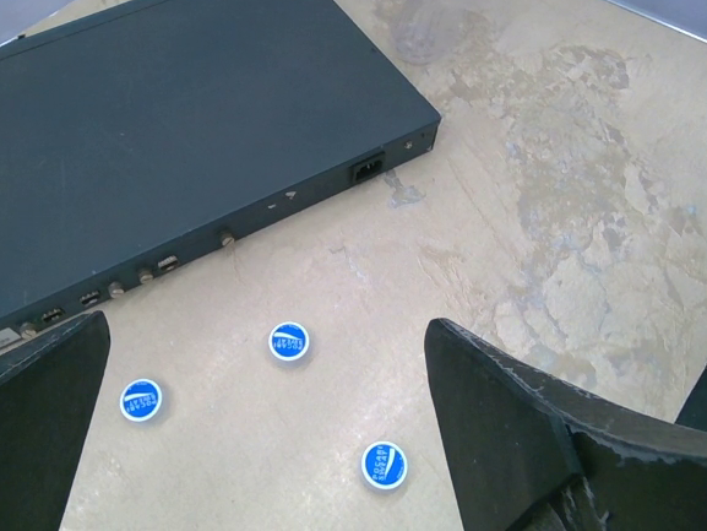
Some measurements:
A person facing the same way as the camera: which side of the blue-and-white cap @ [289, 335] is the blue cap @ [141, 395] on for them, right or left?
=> Left
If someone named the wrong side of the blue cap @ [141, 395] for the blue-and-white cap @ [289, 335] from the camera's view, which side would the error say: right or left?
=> Left
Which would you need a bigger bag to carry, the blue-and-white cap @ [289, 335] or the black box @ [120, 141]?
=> The black box
